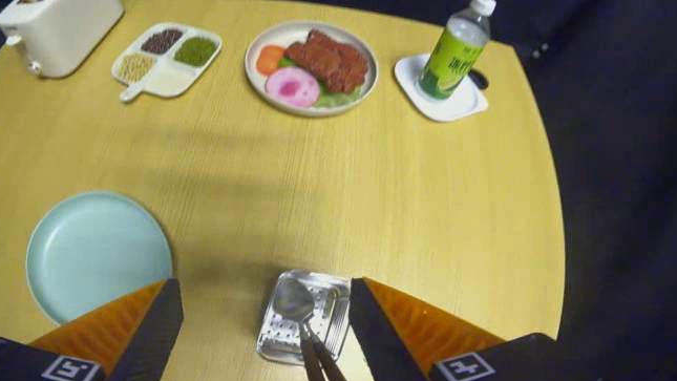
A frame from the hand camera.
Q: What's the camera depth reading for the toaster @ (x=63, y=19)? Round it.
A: about 34cm
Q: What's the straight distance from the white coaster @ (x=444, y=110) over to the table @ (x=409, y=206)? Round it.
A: about 18cm
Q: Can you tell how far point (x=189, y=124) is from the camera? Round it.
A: about 43cm
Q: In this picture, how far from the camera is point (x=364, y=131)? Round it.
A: about 46cm
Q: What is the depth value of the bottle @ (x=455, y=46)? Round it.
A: about 37cm
